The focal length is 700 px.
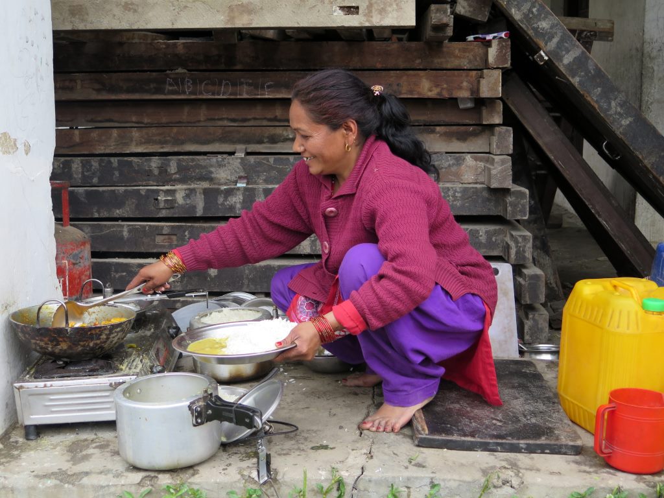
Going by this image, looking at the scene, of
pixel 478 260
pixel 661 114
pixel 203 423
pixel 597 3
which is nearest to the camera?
pixel 203 423

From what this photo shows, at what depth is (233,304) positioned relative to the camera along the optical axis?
150 inches

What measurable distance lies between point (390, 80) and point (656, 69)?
124 inches

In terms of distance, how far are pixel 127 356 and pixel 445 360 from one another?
1.33 m

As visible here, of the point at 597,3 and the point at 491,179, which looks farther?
the point at 597,3

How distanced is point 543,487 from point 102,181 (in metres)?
3.20

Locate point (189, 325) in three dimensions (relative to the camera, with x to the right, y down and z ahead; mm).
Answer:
(-736, 392, 3598)

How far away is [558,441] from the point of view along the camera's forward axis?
8.38 feet

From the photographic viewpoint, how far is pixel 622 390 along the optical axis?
251cm

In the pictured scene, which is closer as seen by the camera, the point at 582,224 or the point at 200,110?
the point at 200,110

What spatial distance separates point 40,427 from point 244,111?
2.33 meters

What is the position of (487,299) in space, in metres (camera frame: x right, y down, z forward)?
(0.62, 0.20, 2.80)

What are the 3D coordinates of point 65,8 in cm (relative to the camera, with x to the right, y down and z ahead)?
(-134, -121, 351)

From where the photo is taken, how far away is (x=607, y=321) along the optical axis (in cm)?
257

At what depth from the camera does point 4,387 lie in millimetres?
2709

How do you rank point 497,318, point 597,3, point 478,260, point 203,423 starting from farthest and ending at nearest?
1. point 597,3
2. point 497,318
3. point 478,260
4. point 203,423

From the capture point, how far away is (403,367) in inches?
108

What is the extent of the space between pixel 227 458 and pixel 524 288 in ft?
7.31

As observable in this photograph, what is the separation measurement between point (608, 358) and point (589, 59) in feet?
6.74

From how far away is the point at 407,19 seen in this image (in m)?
3.44

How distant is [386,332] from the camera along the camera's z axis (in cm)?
264

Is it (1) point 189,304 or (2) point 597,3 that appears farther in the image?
(2) point 597,3

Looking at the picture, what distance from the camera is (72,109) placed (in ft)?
14.4
